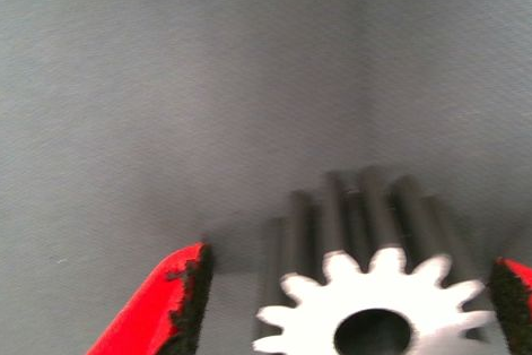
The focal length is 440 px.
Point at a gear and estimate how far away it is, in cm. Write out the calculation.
Pixel: (430, 308)
Endpoints: (254, 342), (492, 313)
Size in the image = sqrt((492 - 254)^2 + (342 - 313)^2) = 240 px
True size ≈ 4.0 cm
Depth = focal length * true size / size in the image = 440 * 4.0 / 240 = 7.3 cm
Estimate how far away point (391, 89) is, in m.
0.08
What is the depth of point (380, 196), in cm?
8.0
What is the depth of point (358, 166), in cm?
8.6
